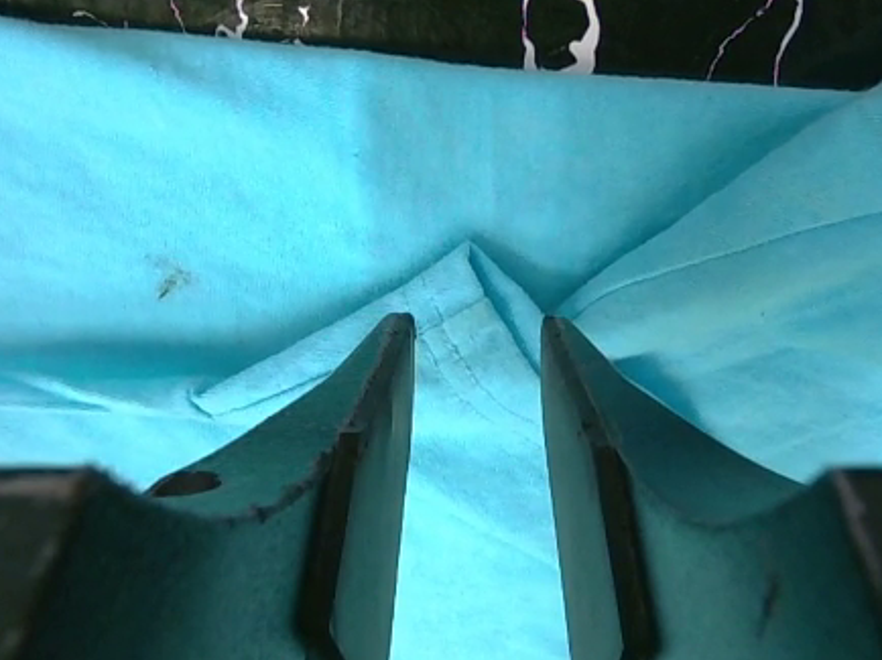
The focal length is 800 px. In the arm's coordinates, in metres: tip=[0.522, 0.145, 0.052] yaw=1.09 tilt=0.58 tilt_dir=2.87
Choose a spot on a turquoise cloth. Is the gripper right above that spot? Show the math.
Turquoise cloth: at (70, 181)
Spot straight below the gripper: (495, 274)
Gap right in the picture ≈ -0.102 m
Gap up in the picture ≈ 0.019 m
Picture right, in the arm's axes = (cos(yaw), sin(yaw)) = (cos(1.09), sin(1.09)) = (0.462, 0.887)
Picture up, in the arm's axes = (-sin(yaw), cos(yaw)) = (-0.887, 0.462)
Move = gap right × picture right + gap up × picture up = -0.102 × (0.462, 0.887) + 0.019 × (-0.887, 0.462) = (-0.064, -0.082) m
Target = tip + move = (0.522, 0.145) + (-0.064, -0.082) = (0.458, 0.063) m
Distance to move = √((-0.064)² + (-0.082)²) = 0.104 m
Lined up (within 0.02 m)? 0.104 ≥ 0.02, so no
